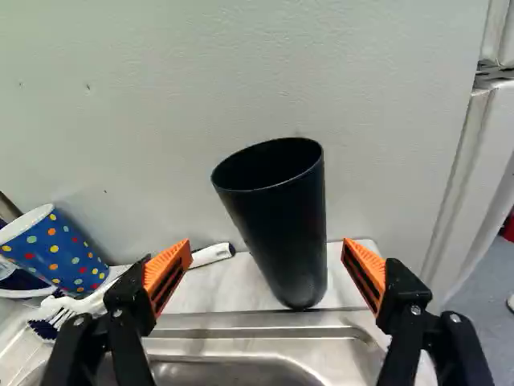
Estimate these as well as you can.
Pulled directly away from the camera, would the black cup located at (271, 217) lead the way ahead of the blue dotted paper cup located at (63, 267)? Answer: no
Explaining to a person looking back at the camera: is the black cup located at (271, 217) on their right or left relative to the blue dotted paper cup located at (63, 267)? Answer: left
Should the photographer's focus distance for the blue dotted paper cup located at (63, 267) be set nearer or farther compared with that for the black cup located at (271, 217)? Answer: farther
With left and right reversed by mistake, which of the black cup located at (271, 217) or the blue dotted paper cup located at (63, 267) would be picked as 'the one on the left'? Answer: the black cup
